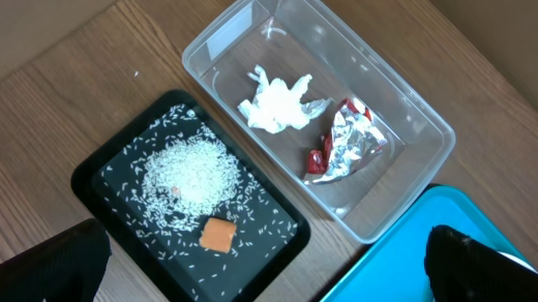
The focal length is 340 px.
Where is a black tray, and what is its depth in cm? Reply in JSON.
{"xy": [229, 271], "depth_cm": 44.6}
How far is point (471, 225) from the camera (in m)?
0.49
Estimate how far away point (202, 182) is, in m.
0.46
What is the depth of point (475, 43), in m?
0.56
